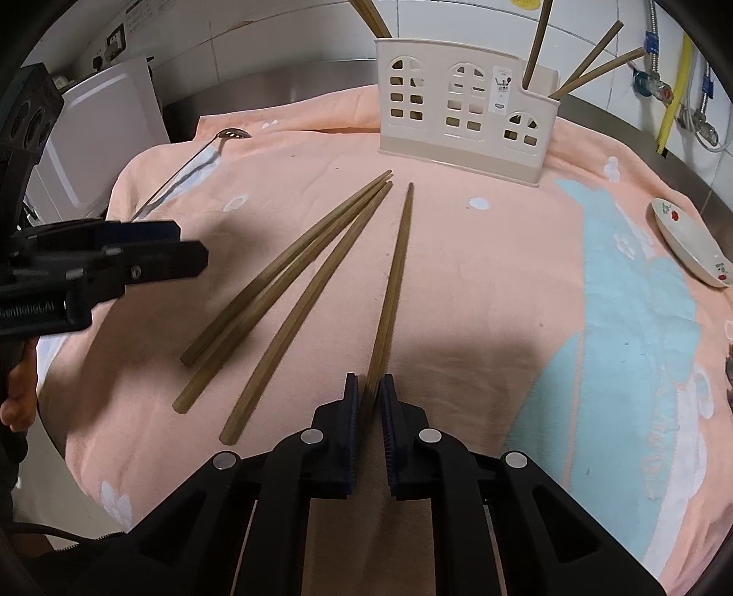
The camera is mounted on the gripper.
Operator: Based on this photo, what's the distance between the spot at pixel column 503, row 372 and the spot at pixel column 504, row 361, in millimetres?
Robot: Just about 7 mm.
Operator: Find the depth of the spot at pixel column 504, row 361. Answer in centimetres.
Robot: I'd say 13.3 cm.
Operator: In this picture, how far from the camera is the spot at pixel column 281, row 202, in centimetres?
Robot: Approximately 23.0 cm.
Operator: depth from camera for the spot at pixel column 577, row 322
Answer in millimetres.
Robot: I'd estimate 143 mm.
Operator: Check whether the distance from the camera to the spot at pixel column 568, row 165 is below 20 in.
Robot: yes
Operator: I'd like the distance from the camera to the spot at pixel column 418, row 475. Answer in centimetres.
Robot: The depth is 6.6 cm.
